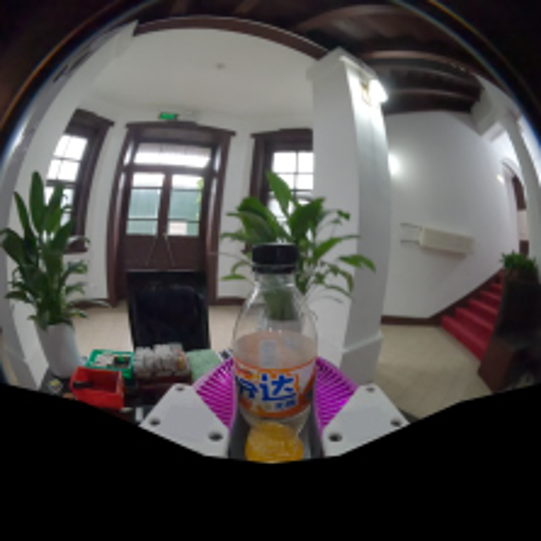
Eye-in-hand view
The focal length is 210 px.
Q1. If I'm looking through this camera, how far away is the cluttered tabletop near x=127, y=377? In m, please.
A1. Around 0.37 meters.

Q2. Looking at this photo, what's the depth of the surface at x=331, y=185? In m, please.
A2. Maybe 1.22 meters.

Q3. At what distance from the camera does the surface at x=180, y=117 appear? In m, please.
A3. Looks like 2.65 meters.

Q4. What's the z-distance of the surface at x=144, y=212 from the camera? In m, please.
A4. About 3.04 meters from the camera.

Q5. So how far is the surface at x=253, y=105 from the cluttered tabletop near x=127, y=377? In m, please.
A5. Roughly 3.65 meters.

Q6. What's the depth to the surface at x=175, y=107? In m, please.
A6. Roughly 2.46 meters.

